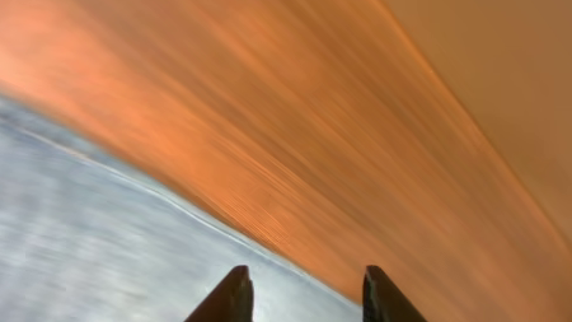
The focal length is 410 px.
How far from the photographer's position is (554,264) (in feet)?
2.100

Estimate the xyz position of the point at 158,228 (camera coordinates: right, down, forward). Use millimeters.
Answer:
(-106, 56, 353)

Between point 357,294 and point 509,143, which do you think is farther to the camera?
point 509,143

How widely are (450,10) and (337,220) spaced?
0.266m

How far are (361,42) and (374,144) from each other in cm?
12.0

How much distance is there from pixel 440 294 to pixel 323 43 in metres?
0.337

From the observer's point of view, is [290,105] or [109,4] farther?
[290,105]

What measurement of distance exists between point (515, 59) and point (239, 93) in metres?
0.311

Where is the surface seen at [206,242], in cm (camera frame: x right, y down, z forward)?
(-6.9, 7.1, 37.2)

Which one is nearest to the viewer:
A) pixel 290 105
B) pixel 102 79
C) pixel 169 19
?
pixel 102 79

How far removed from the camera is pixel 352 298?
44.5cm

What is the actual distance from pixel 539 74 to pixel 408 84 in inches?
5.76

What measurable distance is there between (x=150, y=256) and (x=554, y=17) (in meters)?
0.433

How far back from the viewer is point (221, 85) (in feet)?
1.269

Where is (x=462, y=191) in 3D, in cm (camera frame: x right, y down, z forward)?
(23.6, 4.1, 54.0)

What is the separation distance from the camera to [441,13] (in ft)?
1.491

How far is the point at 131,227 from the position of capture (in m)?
0.343

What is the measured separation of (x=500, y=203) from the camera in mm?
579

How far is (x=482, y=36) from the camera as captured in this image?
0.447 meters

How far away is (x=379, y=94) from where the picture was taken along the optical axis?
480mm

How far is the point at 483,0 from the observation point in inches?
16.14

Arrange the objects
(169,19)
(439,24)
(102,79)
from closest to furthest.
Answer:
(102,79)
(169,19)
(439,24)

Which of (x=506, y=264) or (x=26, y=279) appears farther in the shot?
(x=506, y=264)
